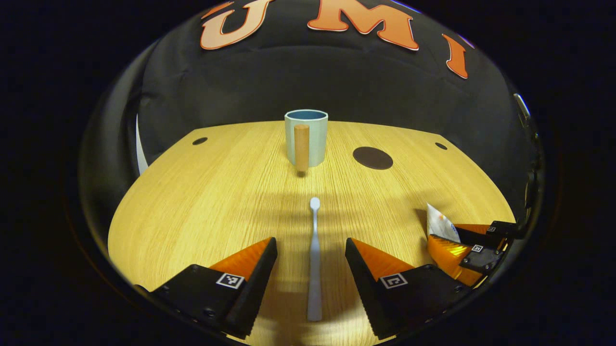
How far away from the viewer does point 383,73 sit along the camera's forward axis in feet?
1.137

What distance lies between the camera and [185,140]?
0.431 m

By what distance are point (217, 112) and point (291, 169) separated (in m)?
0.459

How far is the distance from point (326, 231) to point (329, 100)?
45.5cm

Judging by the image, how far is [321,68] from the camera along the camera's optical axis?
1.173ft

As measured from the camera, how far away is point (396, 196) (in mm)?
233

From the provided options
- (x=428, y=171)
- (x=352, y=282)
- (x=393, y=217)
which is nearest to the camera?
(x=352, y=282)

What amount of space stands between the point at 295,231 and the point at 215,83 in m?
0.580

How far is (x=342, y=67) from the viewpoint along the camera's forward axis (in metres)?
0.349

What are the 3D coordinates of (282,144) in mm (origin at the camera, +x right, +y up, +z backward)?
(-62, 88, -365)

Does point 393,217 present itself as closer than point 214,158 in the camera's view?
Yes

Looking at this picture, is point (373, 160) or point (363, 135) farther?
point (363, 135)

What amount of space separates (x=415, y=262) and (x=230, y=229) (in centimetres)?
26.1

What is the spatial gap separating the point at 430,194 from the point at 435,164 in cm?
15.5

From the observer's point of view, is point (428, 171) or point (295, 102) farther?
point (295, 102)

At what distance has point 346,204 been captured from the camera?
0.223 metres

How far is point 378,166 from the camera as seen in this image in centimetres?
29.7

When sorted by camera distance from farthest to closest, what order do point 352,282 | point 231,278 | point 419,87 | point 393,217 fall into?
point 419,87
point 393,217
point 352,282
point 231,278

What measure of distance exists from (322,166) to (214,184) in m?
0.213

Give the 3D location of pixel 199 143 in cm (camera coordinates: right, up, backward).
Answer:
(-35.2, 12.2, -39.6)

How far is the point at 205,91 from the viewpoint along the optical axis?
1.276 feet

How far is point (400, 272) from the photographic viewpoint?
0.237 ft

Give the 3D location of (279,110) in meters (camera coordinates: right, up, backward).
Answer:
(-0.099, 0.262, -0.483)
